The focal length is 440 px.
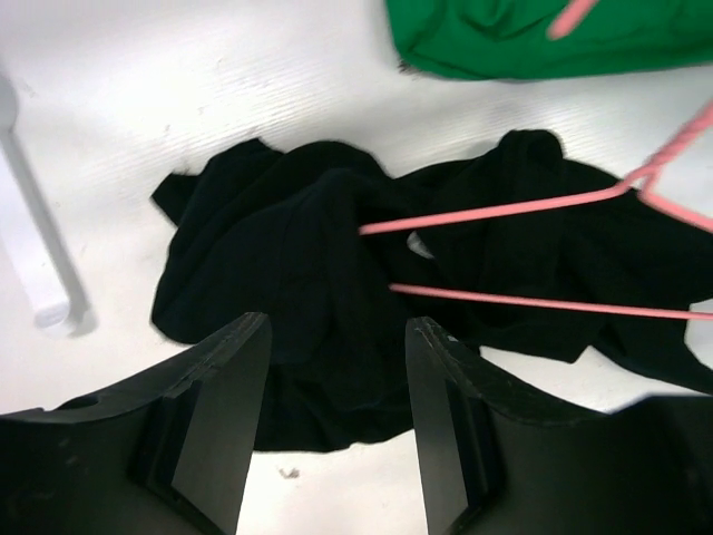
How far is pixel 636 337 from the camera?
1.108 feet

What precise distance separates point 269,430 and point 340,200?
0.195 meters

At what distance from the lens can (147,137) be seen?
1.115 feet

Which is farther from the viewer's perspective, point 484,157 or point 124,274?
point 124,274

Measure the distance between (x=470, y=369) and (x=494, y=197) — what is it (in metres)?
0.259

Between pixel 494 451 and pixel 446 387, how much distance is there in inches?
1.16

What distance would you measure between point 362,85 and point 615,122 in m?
0.212

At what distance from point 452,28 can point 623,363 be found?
295mm

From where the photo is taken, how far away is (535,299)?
30.6cm

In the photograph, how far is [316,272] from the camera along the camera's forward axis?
0.260 m

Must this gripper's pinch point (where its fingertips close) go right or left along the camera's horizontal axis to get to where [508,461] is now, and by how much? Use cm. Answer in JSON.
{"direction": "right", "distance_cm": 2.6}

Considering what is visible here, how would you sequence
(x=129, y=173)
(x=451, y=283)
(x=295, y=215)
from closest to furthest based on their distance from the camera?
(x=295, y=215) → (x=451, y=283) → (x=129, y=173)

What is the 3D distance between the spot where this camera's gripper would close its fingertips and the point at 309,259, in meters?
0.114

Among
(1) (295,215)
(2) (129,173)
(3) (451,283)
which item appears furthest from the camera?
(2) (129,173)

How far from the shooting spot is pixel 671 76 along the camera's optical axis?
1.165ft

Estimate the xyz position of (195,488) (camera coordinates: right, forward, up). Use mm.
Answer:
(-30, 84, -42)

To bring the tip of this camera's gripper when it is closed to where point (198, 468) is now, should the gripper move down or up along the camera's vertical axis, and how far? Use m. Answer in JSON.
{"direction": "down", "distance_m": 0.021}

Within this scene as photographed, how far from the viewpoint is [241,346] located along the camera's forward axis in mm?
115

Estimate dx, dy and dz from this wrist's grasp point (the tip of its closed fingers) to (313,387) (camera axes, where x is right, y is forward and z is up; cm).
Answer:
(-2.4, 19.0, -7.1)

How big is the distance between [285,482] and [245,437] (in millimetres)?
299

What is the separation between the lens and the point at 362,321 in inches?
10.31

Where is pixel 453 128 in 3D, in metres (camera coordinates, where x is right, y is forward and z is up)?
(0.083, 0.352, 0.118)

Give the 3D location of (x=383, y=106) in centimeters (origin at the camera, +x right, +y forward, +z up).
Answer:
(2.5, 34.7, 13.4)

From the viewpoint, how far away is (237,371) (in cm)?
11.3

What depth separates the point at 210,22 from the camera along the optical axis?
1.086ft

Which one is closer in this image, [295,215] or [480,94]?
[295,215]
